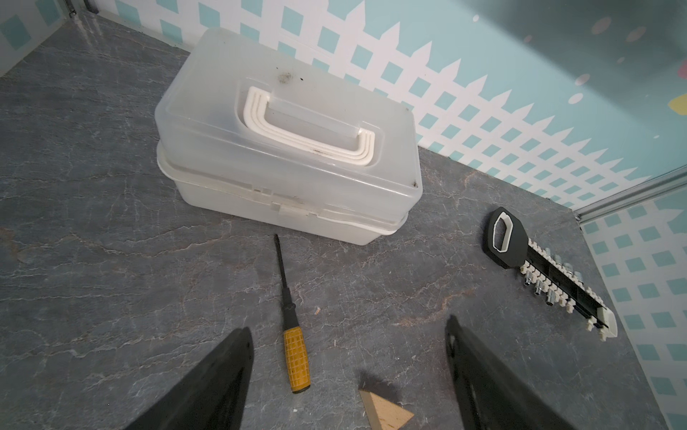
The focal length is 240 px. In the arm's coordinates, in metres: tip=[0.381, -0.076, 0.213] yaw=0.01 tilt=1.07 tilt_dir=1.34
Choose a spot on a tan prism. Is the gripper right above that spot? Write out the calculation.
Tan prism: pixel (385, 411)
Spot straight below the gripper: (272, 358)
Error right in the image ≈ 0.116 m
Error up in the image ≈ -0.044 m
Image right, in the arm's axes = (cos(yaw), sin(yaw)) = (cos(0.01), sin(0.01)) = (1.000, 0.010)
Image up, in the arm's axes = (-sin(yaw), cos(yaw)) = (-0.010, 1.000)
Move = error right · image right + error up · image up = 0.116 · (1.000, 0.010) + (-0.044) · (-0.010, 1.000) = (0.116, -0.043) m
New position = tip + move = (0.381, -0.076) + (0.116, -0.043) = (0.497, -0.119) m
Length of the move = √(0.116² + (-0.043)²) = 0.124 m
Lined up (within 0.02 m)? 0.124 ≥ 0.02, so no
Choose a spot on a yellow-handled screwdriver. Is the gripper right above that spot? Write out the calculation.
Yellow-handled screwdriver: pixel (293, 354)
Spot straight below the gripper: (272, 358)
Error right in the image ≈ 0.018 m
Error up in the image ≈ 0.003 m
Image right, in the arm's axes = (cos(yaw), sin(yaw)) = (cos(0.01), sin(0.01)) = (1.000, 0.010)
Image up, in the arm's axes = (-sin(yaw), cos(yaw)) = (-0.010, 1.000)
Move = error right · image right + error up · image up = 0.018 · (1.000, 0.010) + 0.003 · (-0.010, 1.000) = (0.018, 0.003) m
New position = tip + move = (0.381, -0.076) + (0.018, 0.003) = (0.399, -0.073) m
Length of the move = √(0.018² + 0.003²) = 0.018 m
Lined up (within 0.02 m)? 0.018 < 0.02, so yes
